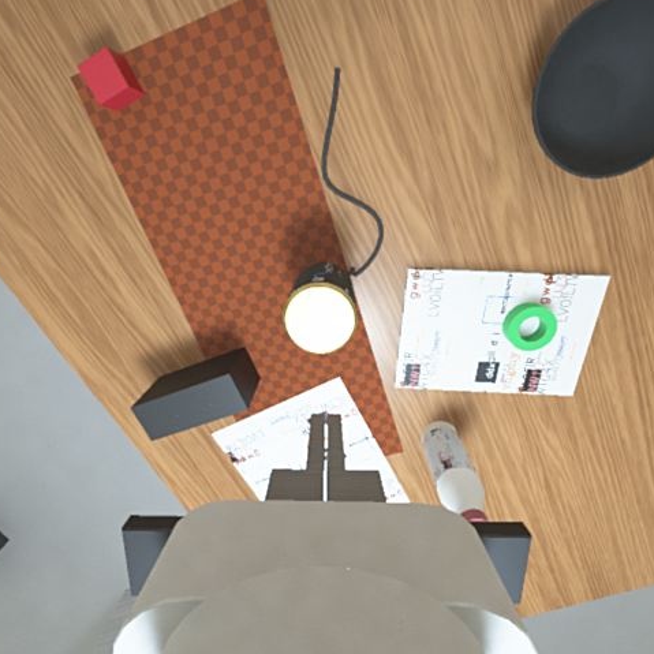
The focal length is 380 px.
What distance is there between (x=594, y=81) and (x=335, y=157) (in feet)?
0.872

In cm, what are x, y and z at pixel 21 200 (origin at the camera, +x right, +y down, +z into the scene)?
(-36.0, -14.9, 44.8)

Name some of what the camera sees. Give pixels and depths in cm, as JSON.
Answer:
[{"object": "book", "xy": [474, 340], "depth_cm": 48.4}, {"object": "bowl", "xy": [619, 82], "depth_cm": 39.1}, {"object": "block", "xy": [198, 395], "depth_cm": 43.9}, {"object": "can", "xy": [321, 309], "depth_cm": 36.9}, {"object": "bottle", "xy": [453, 471], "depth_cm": 44.3}]

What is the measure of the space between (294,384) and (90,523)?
1.661 meters

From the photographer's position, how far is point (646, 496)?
57.2cm

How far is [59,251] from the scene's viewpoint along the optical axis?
468 millimetres

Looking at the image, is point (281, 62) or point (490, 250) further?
point (490, 250)

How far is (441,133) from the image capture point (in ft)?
1.358

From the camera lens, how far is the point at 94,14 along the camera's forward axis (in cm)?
38.6

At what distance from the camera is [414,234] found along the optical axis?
0.450m

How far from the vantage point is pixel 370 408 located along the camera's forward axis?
0.532 metres

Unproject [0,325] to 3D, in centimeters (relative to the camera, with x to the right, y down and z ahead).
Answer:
(-112.9, -0.3, 130.4)

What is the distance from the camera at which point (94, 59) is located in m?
0.367

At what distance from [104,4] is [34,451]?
1666mm

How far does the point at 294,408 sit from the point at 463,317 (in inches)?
10.13

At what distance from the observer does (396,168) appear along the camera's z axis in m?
0.427

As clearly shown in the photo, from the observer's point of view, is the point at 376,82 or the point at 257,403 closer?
the point at 376,82

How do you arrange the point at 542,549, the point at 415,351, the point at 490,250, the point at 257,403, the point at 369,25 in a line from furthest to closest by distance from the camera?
the point at 542,549, the point at 257,403, the point at 415,351, the point at 490,250, the point at 369,25
